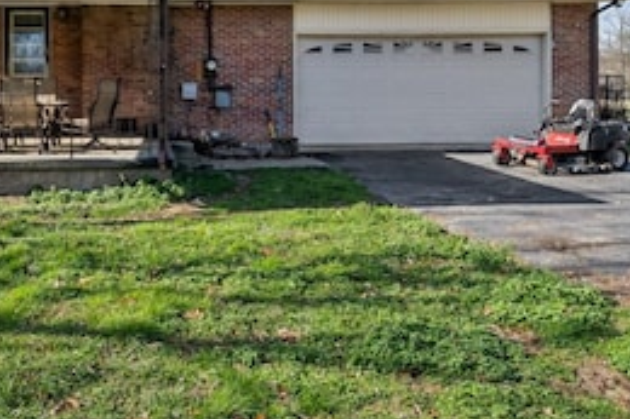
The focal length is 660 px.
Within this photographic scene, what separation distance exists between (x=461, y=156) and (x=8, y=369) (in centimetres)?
1018

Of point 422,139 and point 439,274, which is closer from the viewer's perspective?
point 439,274

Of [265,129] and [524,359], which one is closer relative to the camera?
[524,359]

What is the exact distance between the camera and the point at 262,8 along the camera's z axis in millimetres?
11990

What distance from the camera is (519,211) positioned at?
7.49m

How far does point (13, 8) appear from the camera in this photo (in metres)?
10.7

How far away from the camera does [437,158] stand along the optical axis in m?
11.9

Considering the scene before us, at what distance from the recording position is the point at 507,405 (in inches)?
125

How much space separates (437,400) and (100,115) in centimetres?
793

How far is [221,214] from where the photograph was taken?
675 cm

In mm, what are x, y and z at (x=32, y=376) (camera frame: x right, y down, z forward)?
(-1338, 793, 3032)

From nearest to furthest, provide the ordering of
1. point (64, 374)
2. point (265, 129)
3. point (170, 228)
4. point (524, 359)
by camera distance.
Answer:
point (64, 374)
point (524, 359)
point (170, 228)
point (265, 129)

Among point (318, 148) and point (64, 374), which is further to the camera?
point (318, 148)

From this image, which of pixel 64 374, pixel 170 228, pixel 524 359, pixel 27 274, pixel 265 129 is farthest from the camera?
pixel 265 129

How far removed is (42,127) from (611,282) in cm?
644

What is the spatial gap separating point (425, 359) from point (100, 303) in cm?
187

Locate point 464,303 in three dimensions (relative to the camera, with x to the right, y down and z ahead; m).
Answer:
(0.85, 0.54, 4.38)

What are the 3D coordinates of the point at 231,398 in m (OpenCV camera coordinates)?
(-0.39, 0.81, 2.99)

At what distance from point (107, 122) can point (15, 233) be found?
4620 millimetres

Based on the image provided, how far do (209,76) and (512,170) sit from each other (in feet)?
17.1

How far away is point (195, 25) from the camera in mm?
11665

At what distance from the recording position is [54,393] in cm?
292

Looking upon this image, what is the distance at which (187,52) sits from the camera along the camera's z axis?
11.6 m
